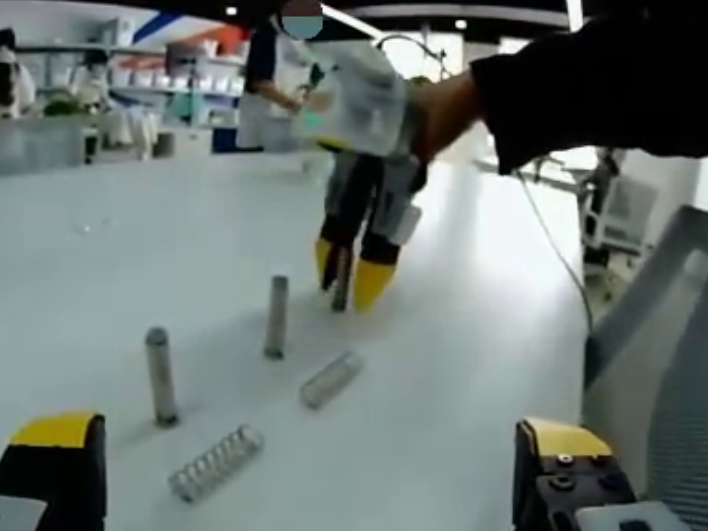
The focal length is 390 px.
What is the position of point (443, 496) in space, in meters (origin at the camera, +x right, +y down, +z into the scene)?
(0.047, 0.118, 0.170)

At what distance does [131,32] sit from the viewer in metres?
3.60

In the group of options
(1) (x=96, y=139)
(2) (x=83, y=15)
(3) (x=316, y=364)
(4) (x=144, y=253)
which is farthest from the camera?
(2) (x=83, y=15)

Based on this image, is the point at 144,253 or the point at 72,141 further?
the point at 72,141

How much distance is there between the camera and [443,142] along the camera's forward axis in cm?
29.3

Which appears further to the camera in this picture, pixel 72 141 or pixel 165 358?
pixel 72 141

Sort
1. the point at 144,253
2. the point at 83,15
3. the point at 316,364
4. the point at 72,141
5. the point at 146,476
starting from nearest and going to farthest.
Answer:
the point at 146,476
the point at 316,364
the point at 144,253
the point at 72,141
the point at 83,15

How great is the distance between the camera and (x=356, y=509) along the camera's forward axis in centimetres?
15.9

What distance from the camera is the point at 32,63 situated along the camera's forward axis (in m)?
2.72

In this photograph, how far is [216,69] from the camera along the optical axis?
4.29 meters

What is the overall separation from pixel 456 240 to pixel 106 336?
0.52 meters

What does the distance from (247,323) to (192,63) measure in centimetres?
473.1

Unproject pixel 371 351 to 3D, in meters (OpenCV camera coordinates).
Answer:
(0.014, 0.065, 0.292)

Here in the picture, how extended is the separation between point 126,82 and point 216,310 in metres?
4.63

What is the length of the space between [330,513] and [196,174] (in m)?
0.91

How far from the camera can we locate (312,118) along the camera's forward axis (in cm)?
25.4

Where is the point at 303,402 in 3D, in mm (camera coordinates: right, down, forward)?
(-30, 84, 227)

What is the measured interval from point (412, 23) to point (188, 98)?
314.5 centimetres

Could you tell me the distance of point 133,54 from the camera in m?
3.60

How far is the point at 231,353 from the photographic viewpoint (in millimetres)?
261

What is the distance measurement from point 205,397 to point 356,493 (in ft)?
0.35

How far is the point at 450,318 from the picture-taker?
358mm

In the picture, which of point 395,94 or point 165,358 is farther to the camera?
point 395,94
